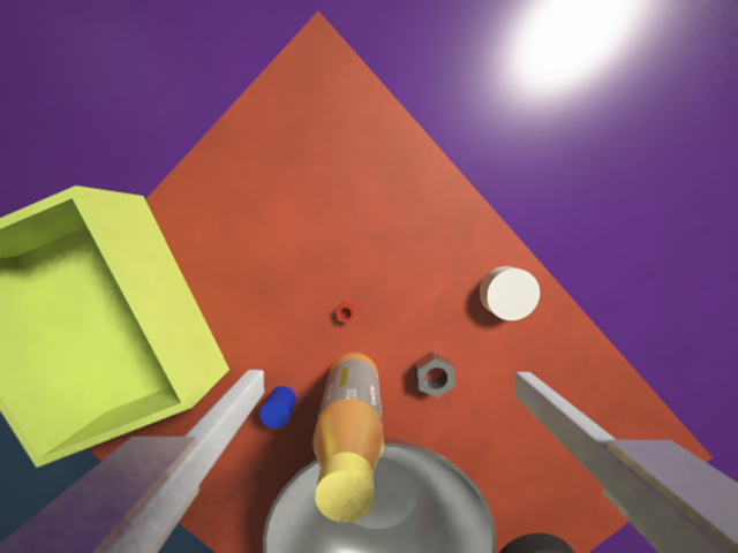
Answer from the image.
The lateral correction needed for the nut @ (345, 318) is to the left.
In this image, the depth of the nut @ (345, 318) is roughly 27.3 centimeters.
Expressed in the hand's own frame, the displacement to the bottle @ (348, 439) is 2.0 centimeters to the left, 5.1 centimeters down and 3.7 centimeters forward.
The bin @ (89, 327) appears at a camera distance of 27.5 centimeters.
The gripper is lined up with the nut @ (438, 383) once it moves 5.6 centimeters to the right and 6.6 centimeters down.
